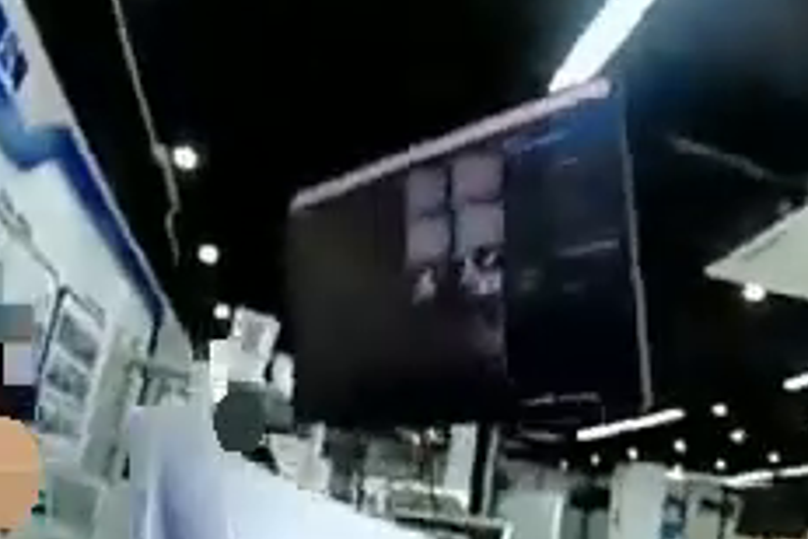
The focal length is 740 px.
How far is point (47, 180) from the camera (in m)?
2.960
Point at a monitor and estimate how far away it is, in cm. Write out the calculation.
Location: (459, 274)
Edges: (449, 133), (475, 423)
Size in the image = sqrt((475 - 449)**2 + (423 - 133)**2) = 291 px
Actual size ~ 34.8 cm
Depth = focal length * actual size / size in the image = 740 * 34.8 / 291 = 88.5 cm
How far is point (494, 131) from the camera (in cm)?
84.0
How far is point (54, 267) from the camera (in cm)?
325.9
